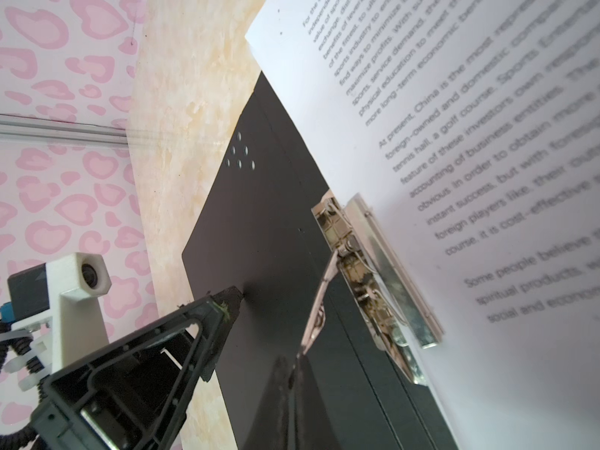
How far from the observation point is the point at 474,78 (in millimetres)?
91

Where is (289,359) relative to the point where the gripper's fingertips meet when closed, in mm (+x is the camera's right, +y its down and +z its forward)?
(-3, 45, 97)

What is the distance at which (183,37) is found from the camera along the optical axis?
0.927ft

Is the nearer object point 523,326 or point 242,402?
point 523,326

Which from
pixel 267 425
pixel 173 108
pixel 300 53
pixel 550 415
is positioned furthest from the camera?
pixel 173 108

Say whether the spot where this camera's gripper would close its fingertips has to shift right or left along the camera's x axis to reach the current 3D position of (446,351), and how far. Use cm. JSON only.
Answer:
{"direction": "right", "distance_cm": 6.6}

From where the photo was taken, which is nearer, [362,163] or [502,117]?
[502,117]

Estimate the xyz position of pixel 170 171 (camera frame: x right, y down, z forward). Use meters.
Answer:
(-0.195, -0.074, 0.370)

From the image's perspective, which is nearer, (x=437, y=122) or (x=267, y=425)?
(x=267, y=425)

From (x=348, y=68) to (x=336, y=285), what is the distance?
0.354 feet

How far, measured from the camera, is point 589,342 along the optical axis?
78 millimetres

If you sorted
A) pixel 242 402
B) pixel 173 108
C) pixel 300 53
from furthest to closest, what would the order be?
pixel 173 108
pixel 242 402
pixel 300 53

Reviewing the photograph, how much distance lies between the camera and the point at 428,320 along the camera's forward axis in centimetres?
11.2

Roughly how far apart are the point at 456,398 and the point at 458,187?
0.08 m

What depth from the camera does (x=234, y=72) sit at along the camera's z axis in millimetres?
211

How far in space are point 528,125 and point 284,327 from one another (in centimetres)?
17.1

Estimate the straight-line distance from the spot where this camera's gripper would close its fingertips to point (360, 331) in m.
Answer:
0.06

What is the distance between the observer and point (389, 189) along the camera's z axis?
11.8 cm

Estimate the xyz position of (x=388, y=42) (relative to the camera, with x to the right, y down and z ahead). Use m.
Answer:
(0.038, -0.074, 0.110)

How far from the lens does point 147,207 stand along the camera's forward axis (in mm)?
504

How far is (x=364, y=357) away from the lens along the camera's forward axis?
0.14 m

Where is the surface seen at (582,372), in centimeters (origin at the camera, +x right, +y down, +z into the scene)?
(8.6, 4.2, 8.0)

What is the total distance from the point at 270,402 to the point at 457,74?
0.393 feet

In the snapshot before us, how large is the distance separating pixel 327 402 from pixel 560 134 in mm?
169

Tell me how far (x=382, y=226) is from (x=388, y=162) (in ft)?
0.09

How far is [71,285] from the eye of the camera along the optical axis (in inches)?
6.37

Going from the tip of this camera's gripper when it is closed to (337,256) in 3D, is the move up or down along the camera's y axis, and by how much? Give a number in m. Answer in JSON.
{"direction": "up", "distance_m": 0.034}
